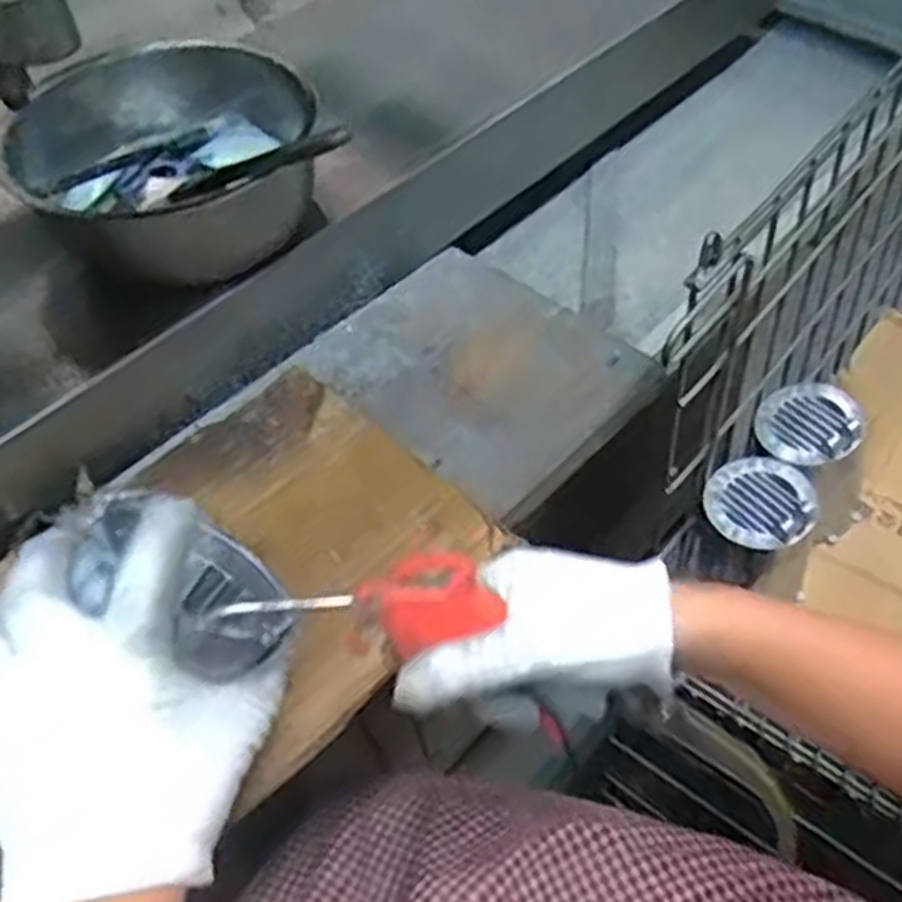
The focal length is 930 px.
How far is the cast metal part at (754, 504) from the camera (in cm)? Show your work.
Edge pixels: (701, 503), (818, 503)
Real span ≈ 9.2 cm
Span in pixels = 818 − 701 = 117 px
Distance = focal length × real span ÷ span in pixels = 930 × 9.2 ÷ 117 = 73.1 cm
